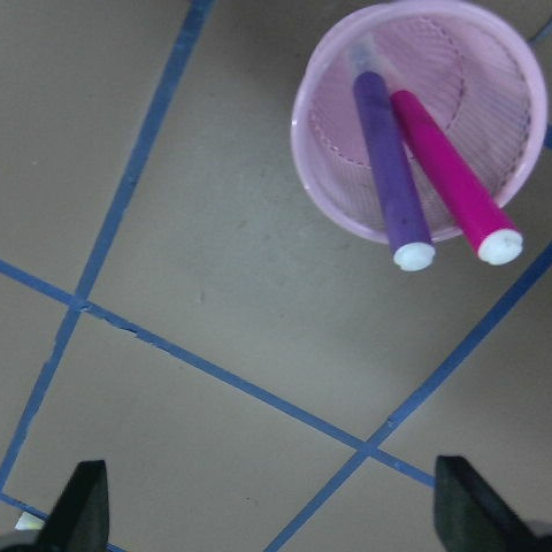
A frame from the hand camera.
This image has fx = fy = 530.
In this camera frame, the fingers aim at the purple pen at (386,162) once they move up.
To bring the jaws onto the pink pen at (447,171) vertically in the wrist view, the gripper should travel 9.7 centimeters up.
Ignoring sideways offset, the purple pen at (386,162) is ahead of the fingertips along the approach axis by 10.4 centimeters.
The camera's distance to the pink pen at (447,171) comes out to 24.4 centimeters.
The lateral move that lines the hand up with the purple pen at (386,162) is 6.4 centimeters to the right.
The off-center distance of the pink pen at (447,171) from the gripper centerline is 8.9 centimeters to the right.
